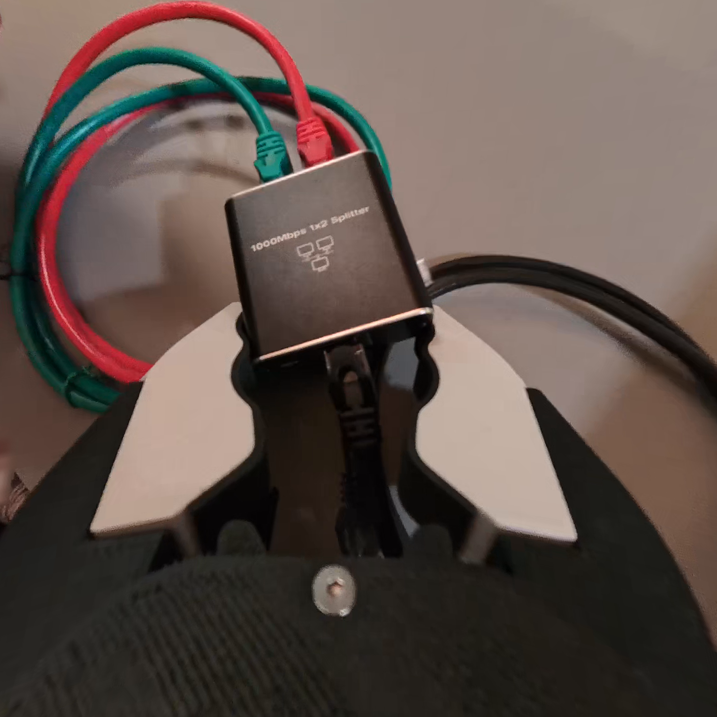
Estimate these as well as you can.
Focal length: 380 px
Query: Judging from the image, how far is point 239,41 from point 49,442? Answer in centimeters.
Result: roughly 21.6cm
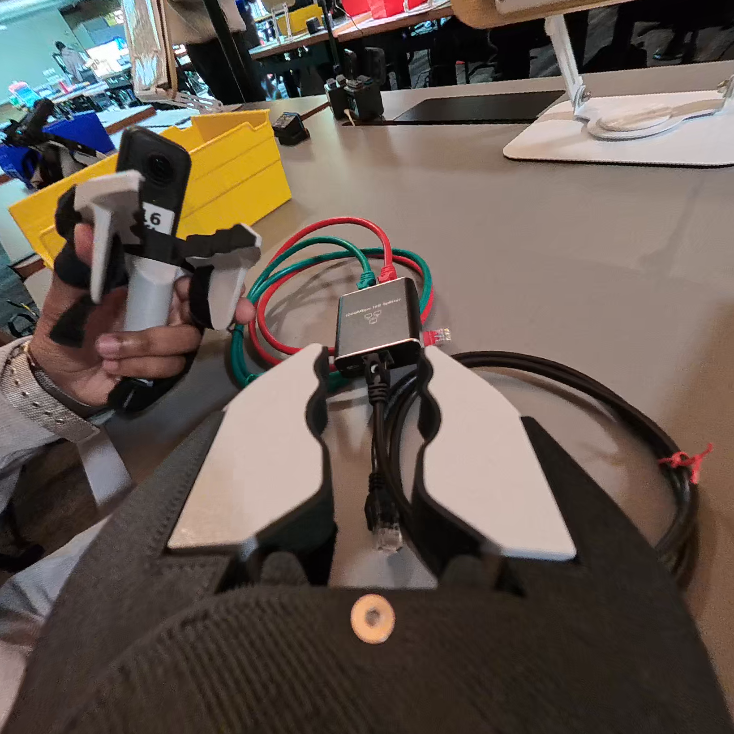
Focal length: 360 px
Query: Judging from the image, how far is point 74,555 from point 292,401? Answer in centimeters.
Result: roughly 35.5cm
